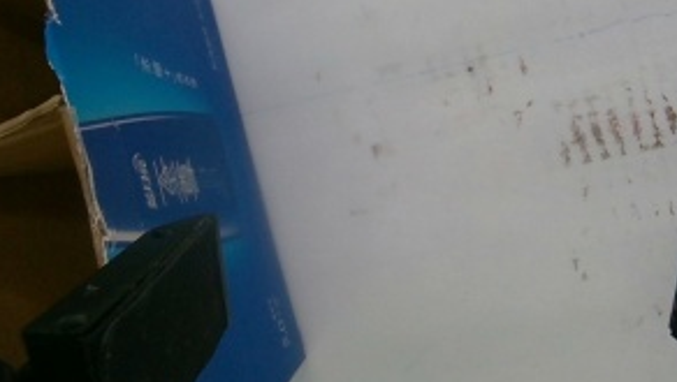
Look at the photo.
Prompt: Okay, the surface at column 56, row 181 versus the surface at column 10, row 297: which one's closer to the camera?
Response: The surface at column 10, row 297.

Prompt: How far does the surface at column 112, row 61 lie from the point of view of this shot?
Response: 0.202 m.

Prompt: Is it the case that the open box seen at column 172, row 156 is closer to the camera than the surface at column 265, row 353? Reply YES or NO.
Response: YES.

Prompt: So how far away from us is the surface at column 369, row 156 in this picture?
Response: 0.318 m.

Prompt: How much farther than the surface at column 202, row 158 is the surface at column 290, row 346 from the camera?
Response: 0.054 m.

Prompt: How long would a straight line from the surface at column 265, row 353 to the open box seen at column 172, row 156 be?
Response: 0.118 m.

